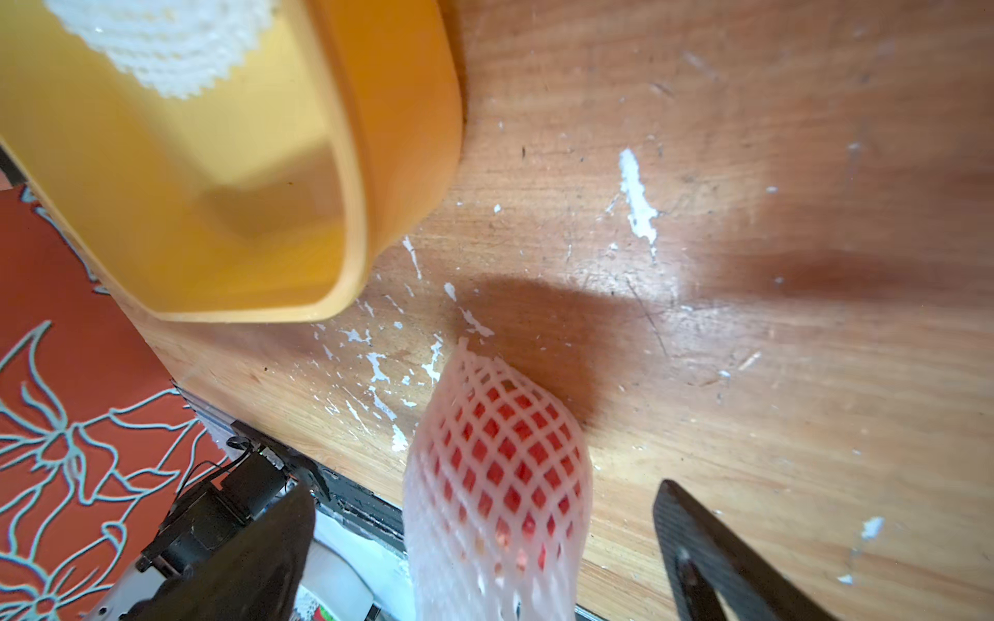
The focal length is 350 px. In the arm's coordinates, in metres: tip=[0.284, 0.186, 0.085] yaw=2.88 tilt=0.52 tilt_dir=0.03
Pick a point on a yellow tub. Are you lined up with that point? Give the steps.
Yellow tub: pixel (233, 199)
Spot straight below the gripper: (573, 338)
Offset right in the image ≈ -0.221 m
Offset up in the image ≈ 0.020 m
Image right, in the arm's axes = (cos(yaw), sin(yaw)) = (cos(2.88), sin(2.88)) = (-0.966, 0.259)
Image up, in the arm's axes = (-sin(yaw), cos(yaw)) = (-0.259, -0.966)
Move = offset right * image right + offset up * image up = -0.221 * (-0.966, 0.259) + 0.020 * (-0.259, -0.966) = (0.208, -0.077) m
Goal = tip + move = (0.284, 0.186) + (0.208, -0.077) = (0.492, 0.109) m
Length of the move = sqrt(0.208^2 + (-0.077)^2) = 0.222 m
Lined up (within 0.02 m)? 0.222 >= 0.02, so no
